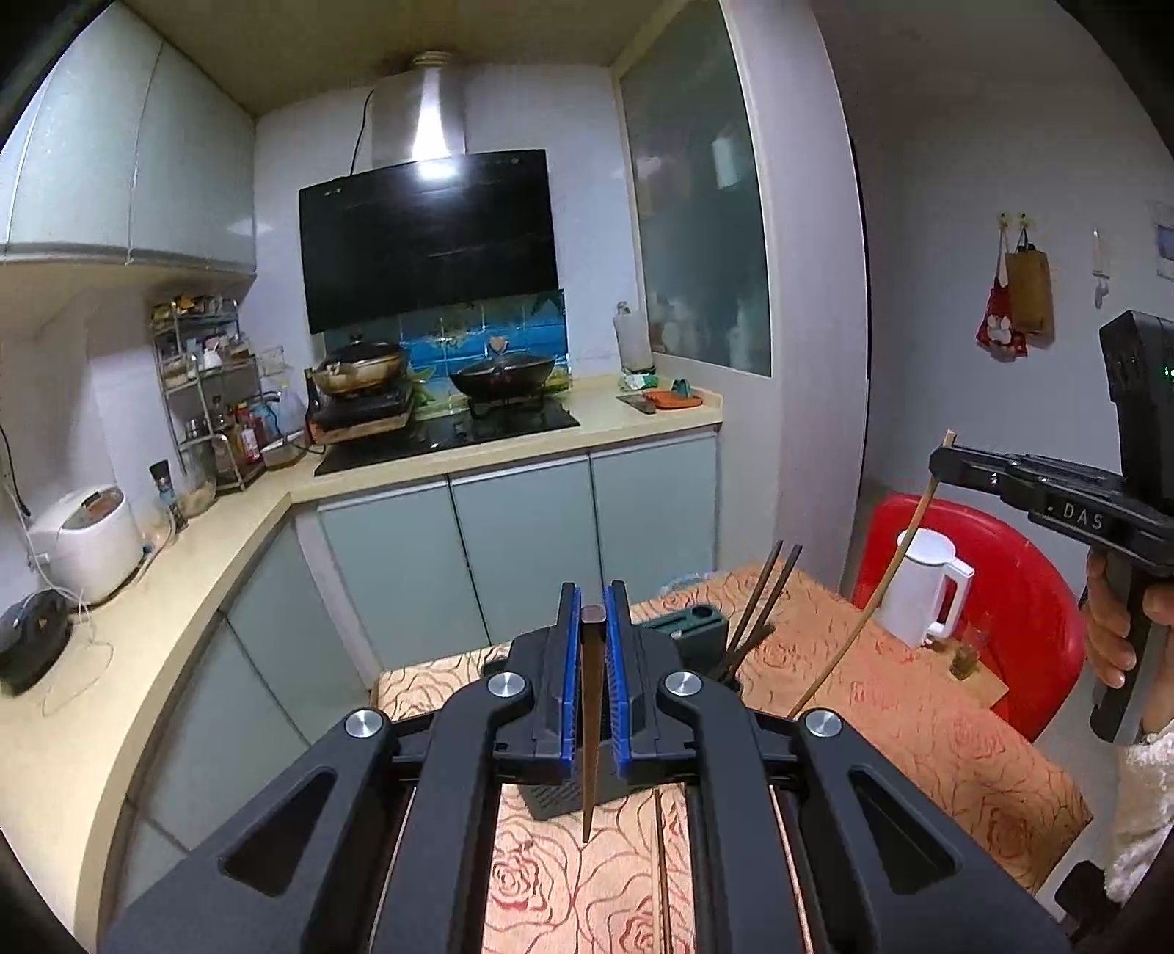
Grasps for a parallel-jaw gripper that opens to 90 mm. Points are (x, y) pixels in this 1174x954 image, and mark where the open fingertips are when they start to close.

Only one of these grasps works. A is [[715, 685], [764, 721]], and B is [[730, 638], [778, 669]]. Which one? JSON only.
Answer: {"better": "B", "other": "misses"}

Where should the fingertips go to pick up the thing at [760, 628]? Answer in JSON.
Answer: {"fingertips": [[740, 637], [781, 663]]}

